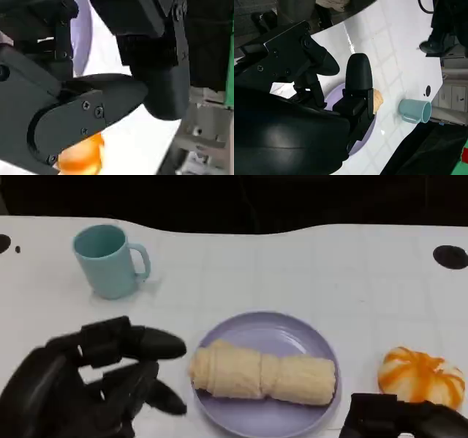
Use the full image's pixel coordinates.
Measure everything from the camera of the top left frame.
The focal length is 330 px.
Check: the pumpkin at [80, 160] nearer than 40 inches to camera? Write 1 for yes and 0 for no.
1
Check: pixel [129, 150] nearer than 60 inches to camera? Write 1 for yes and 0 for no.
1
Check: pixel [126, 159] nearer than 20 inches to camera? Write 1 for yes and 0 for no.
0
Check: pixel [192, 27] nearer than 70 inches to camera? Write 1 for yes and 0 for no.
1
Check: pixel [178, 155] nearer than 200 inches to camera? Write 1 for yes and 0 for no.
1
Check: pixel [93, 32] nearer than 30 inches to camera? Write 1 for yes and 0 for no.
1
